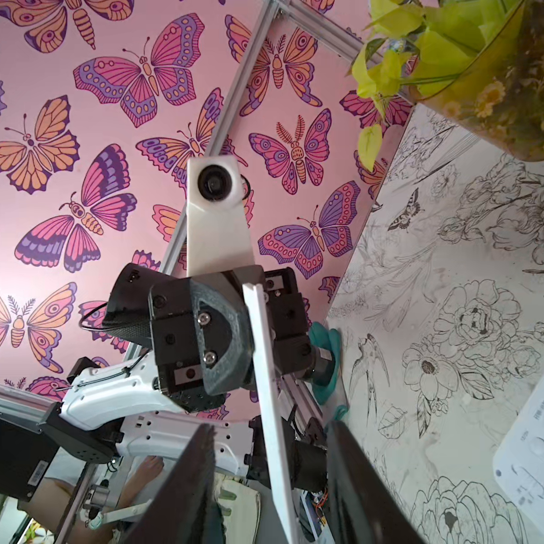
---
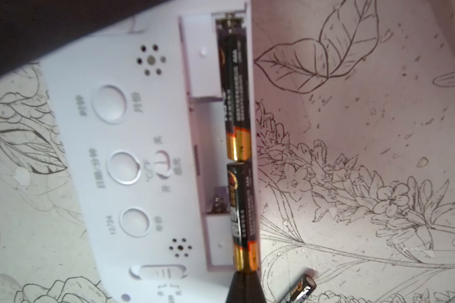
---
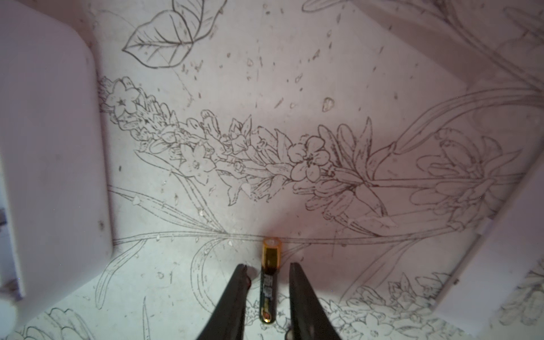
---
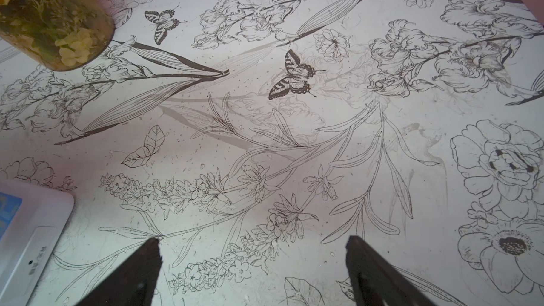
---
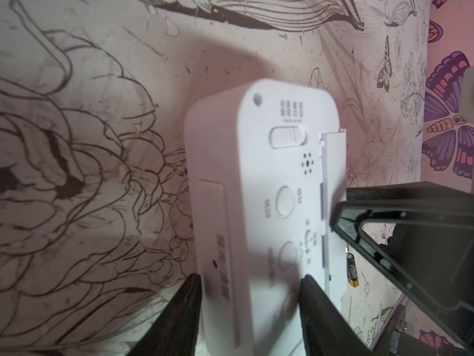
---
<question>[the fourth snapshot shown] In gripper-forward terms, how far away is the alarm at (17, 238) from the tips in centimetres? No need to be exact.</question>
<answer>7</answer>
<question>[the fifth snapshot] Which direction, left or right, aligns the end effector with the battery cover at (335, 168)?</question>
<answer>right</answer>
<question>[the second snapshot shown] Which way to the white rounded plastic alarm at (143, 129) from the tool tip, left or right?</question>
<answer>left</answer>
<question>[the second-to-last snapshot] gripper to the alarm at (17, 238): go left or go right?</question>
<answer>left</answer>
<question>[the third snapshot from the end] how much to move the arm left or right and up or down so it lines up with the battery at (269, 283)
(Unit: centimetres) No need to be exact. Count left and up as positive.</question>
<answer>(+0, -1)</answer>
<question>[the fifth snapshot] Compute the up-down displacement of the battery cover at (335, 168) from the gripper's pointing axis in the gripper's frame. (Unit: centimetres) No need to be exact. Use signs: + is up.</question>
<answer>+4</answer>
